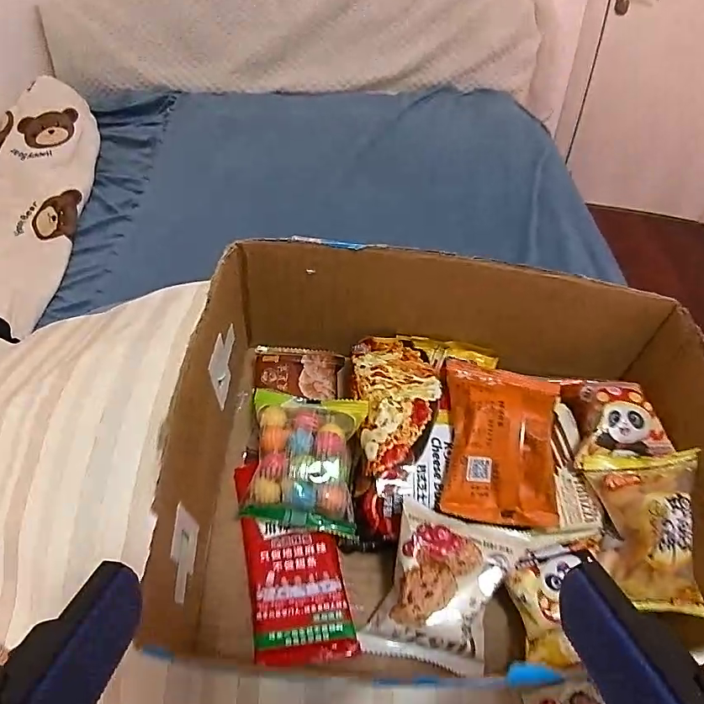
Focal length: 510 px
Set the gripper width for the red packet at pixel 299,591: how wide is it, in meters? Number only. 0.059
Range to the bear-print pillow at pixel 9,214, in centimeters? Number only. 98.7
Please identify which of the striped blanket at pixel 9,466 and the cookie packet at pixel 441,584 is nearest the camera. cookie packet
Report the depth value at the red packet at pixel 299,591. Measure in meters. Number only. 0.305
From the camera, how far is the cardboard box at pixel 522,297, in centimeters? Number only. 35.2
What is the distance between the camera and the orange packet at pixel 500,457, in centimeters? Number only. 31.7
